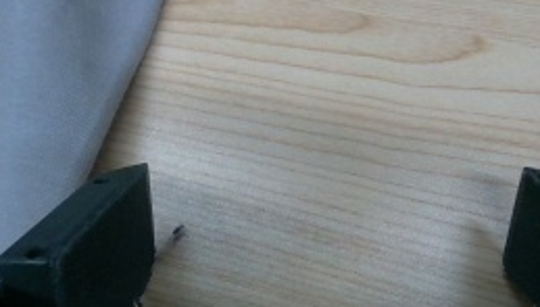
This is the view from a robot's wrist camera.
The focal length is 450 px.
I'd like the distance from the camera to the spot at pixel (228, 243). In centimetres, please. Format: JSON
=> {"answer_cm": 10.3}
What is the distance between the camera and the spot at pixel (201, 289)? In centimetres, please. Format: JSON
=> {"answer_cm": 9.8}
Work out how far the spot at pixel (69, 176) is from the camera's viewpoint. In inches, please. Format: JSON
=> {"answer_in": 4.1}
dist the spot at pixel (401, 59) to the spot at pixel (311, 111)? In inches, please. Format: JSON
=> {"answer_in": 1.2}
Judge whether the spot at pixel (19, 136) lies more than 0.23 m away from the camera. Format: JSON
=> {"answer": false}
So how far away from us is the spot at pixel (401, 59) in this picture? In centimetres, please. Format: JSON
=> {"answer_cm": 12.9}
